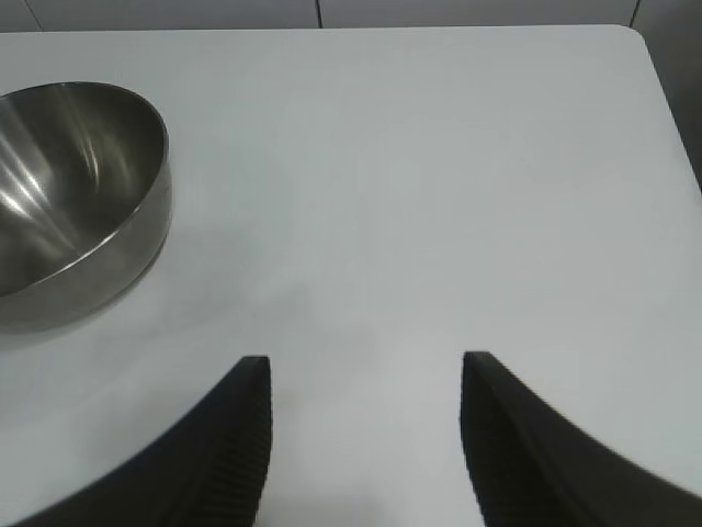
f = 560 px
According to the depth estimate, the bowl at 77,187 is 0.441 meters from the camera.
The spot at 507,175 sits 0.456 meters from the camera.
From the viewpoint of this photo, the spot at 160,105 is 0.535 meters away.
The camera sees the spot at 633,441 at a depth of 0.309 meters.
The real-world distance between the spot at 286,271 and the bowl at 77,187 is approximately 0.186 meters.
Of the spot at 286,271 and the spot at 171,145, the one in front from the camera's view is the spot at 286,271.
